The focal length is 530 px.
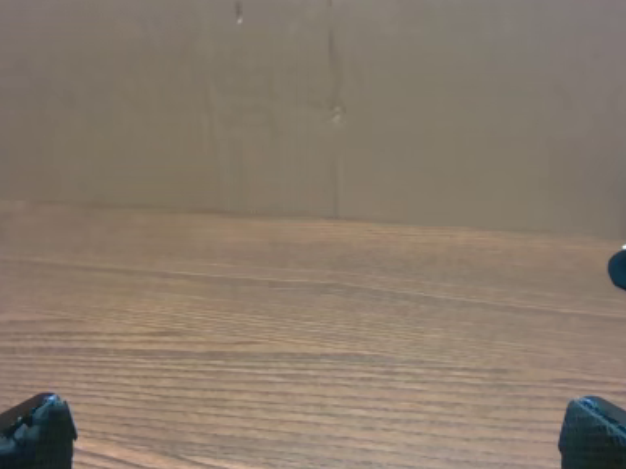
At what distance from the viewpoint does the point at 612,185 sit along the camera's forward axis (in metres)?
0.566

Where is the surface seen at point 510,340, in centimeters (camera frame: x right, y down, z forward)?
(16.0, 8.6, 42.4)

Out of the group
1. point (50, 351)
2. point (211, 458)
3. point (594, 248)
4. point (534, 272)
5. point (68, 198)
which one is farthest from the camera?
point (68, 198)

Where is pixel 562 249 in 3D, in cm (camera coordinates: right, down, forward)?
(26.9, 1.7, 56.3)

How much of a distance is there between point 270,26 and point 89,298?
33.6 cm

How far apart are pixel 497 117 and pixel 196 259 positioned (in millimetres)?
357

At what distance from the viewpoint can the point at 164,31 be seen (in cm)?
58.7

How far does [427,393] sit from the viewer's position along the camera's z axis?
37.2cm

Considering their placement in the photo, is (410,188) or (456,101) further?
(410,188)

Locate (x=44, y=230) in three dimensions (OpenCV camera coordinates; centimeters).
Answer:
(-33.3, -0.5, 65.0)

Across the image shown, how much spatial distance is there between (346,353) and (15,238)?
44.8 cm

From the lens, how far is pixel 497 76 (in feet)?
1.773

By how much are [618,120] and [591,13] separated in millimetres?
113

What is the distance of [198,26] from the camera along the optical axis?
57.7cm

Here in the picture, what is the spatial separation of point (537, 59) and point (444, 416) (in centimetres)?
37.4

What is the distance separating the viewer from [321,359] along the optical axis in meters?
0.410

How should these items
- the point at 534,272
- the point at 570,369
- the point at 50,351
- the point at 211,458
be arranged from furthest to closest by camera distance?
the point at 534,272 > the point at 50,351 > the point at 570,369 > the point at 211,458

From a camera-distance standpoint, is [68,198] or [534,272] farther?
[68,198]

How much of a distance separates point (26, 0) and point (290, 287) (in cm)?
45.5

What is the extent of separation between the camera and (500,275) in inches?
20.46

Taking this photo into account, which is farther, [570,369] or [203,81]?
[203,81]

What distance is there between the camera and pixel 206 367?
1.323 feet

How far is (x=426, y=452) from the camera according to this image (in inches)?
12.77
